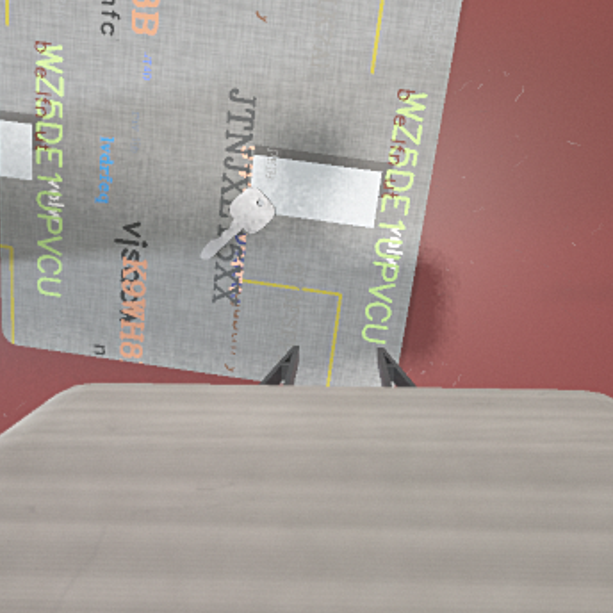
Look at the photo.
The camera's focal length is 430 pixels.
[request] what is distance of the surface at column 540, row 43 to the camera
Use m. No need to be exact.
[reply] 0.19 m.
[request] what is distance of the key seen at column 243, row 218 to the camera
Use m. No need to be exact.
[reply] 0.23 m.
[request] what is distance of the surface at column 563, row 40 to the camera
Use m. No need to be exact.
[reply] 0.19 m.
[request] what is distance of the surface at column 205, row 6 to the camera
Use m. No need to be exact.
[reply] 0.21 m.
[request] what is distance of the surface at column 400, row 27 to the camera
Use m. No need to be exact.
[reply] 0.20 m.
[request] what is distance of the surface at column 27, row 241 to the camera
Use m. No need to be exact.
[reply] 0.25 m.
